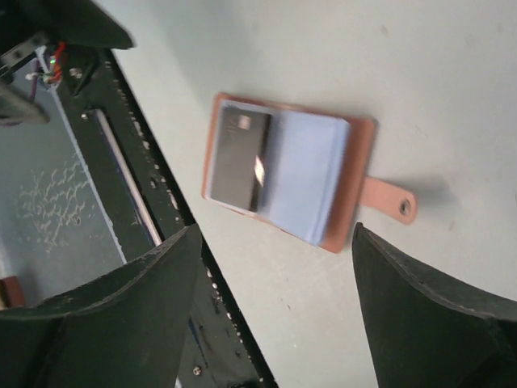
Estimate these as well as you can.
Input: Estimate how far the card holder seen at (317, 141) sits to the left or right of the gripper tips.
(A) 3 cm right
(B) 3 cm left
Output: (A)
Input: From the wrist camera view, how far is the dark grey credit card seen at (237, 182) from the fingertips?
(A) 34 cm
(B) 17 cm
Output: (B)
Input: What's the distance to the card holder seen at (317, 141) from the camera position?
(A) 71 cm
(B) 27 cm
(C) 43 cm
(D) 114 cm
Output: (B)
